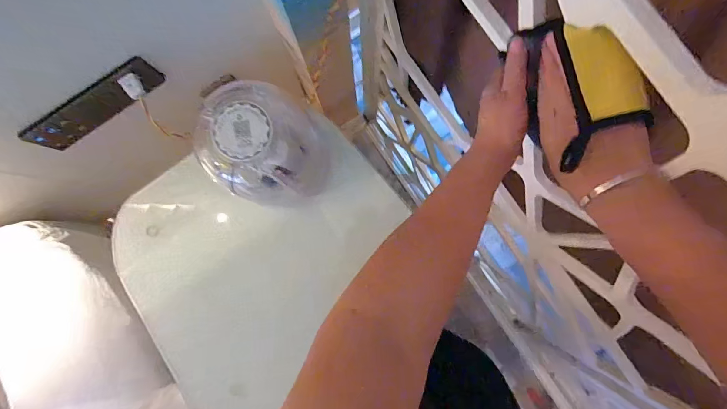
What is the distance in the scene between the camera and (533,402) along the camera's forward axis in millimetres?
1154

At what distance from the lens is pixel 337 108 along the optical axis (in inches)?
44.78

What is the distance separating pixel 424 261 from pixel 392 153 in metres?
0.91

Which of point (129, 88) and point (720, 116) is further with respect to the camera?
point (129, 88)

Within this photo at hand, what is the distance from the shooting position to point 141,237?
669 millimetres

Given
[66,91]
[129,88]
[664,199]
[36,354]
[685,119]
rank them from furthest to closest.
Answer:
1. [66,91]
2. [36,354]
3. [129,88]
4. [664,199]
5. [685,119]

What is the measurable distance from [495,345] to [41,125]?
1310 mm

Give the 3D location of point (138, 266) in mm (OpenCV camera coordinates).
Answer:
(-424, 116, 653)

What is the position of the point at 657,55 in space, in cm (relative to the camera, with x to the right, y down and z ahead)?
(21.0, -10.6, 24.7)

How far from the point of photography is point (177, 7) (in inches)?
32.60

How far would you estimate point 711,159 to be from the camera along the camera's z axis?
255mm

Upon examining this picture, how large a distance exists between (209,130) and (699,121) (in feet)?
1.66

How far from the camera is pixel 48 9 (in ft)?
2.28

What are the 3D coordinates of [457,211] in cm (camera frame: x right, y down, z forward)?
(9.2, 0.7, 33.9)

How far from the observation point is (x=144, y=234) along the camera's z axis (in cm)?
67.2

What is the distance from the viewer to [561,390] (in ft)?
3.74

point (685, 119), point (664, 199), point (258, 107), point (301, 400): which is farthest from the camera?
point (258, 107)

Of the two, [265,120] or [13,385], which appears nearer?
[265,120]

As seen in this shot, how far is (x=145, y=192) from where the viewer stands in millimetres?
687

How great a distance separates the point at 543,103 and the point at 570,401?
1198 millimetres

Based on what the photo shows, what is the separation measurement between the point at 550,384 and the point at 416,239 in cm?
116.5

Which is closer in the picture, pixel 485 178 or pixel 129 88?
pixel 485 178

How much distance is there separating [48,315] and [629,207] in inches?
47.82
